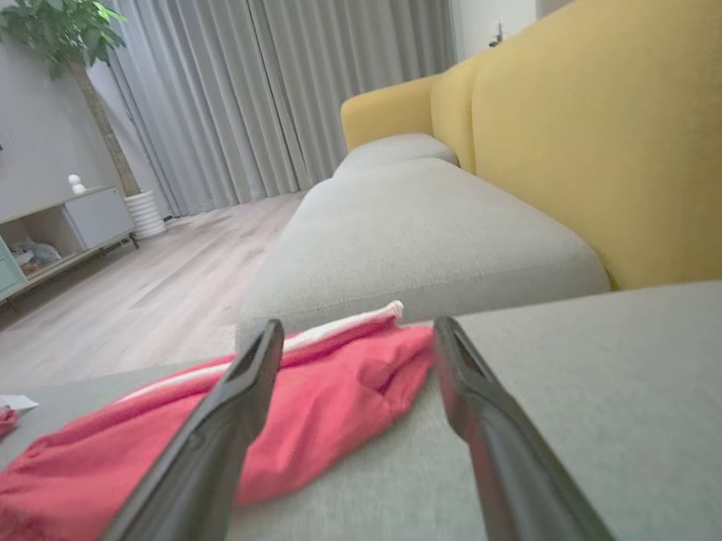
Between the surface at (638, 496) and the surface at (243, 279), the lens is nearest to the surface at (638, 496).
The picture puts the surface at (180, 297) at a depth of 165cm.
The additional distance from the camera to the surface at (413, 129), beyond the surface at (25, 403), is 221cm.
Checking the surface at (150, 327) against the surface at (256, 312), the one with less depth is the surface at (256, 312).
The actual distance between the surface at (256, 312) and the surface at (638, 496) is close to 48cm.
